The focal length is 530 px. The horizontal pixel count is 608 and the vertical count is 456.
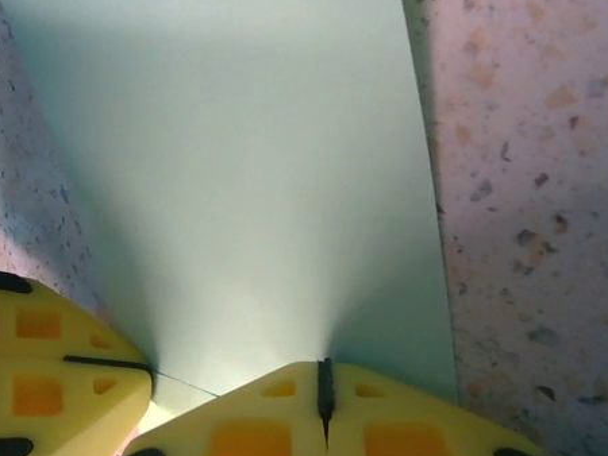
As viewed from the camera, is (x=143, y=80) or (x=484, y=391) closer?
(x=484, y=391)

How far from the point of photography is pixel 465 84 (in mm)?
66

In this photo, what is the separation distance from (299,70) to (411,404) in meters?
0.052

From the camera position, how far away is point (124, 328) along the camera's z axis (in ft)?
0.464

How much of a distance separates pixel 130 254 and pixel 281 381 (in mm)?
62

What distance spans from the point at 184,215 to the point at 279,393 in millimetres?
46

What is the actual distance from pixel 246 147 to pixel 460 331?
47 millimetres

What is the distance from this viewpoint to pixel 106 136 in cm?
12.2

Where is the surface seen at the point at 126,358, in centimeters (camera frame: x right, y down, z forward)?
(-4.4, 3.2, 13.3)

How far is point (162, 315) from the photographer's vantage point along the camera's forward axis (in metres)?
0.128

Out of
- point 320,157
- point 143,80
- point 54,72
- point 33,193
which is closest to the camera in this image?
point 320,157

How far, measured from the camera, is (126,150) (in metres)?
0.118

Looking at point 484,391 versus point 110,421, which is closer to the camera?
point 484,391

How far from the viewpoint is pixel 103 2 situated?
0.108 m

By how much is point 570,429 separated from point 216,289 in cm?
6.9

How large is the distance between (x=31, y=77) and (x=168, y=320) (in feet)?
0.239

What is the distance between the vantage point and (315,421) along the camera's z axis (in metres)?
0.071

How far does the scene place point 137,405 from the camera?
0.133 meters

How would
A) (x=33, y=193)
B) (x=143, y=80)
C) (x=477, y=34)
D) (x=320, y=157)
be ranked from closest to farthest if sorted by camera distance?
(x=477, y=34), (x=320, y=157), (x=143, y=80), (x=33, y=193)

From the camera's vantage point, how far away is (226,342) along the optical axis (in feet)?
0.375

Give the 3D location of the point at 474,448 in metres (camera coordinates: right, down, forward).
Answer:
(0.020, 0.026, 0.063)

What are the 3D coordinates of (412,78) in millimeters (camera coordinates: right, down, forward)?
(15, -20, 70)

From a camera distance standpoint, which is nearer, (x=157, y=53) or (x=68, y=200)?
(x=157, y=53)
